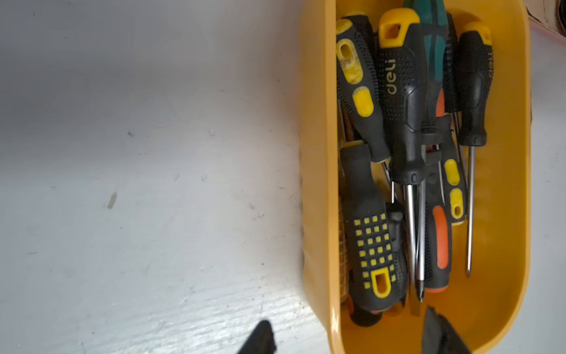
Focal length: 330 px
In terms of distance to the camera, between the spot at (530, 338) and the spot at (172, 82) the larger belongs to the spot at (530, 338).
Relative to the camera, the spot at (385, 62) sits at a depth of 17.0 centimeters.
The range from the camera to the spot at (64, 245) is 18.1 centimeters.
